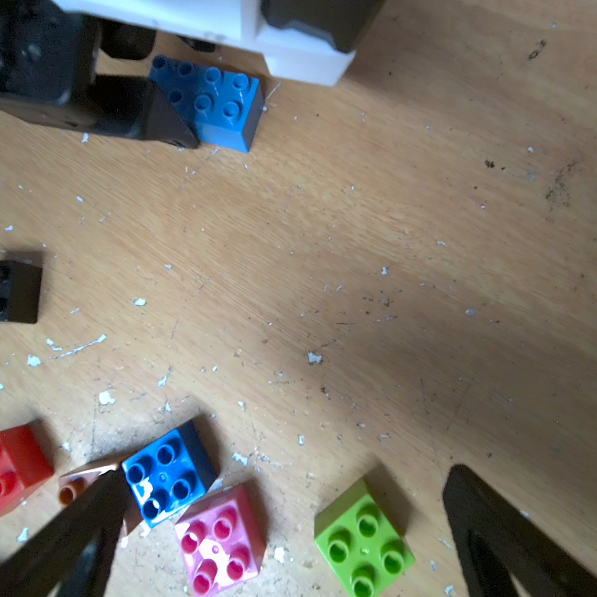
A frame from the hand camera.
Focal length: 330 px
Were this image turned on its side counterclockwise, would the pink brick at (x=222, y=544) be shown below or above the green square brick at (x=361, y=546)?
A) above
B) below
B) below
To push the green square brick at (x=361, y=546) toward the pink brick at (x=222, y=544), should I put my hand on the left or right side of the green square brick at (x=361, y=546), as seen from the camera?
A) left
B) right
B) right
